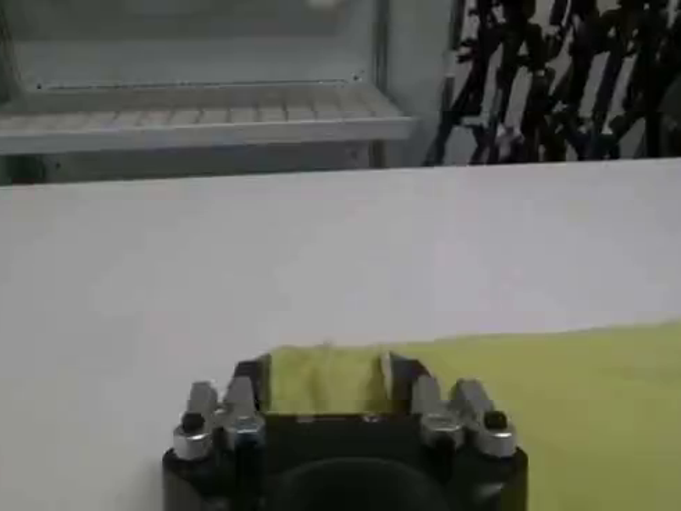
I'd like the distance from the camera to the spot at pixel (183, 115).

31 inches.

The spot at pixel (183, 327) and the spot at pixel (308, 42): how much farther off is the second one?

36 inches.

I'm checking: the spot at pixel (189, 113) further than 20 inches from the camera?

Yep.

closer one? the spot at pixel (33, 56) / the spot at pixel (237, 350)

The spot at pixel (237, 350).

